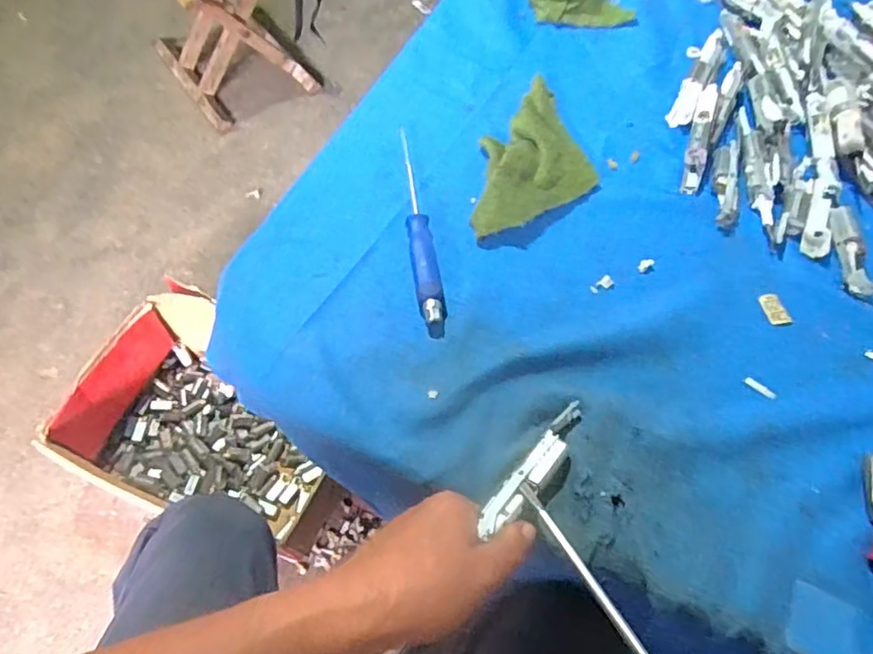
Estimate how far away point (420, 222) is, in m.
0.453
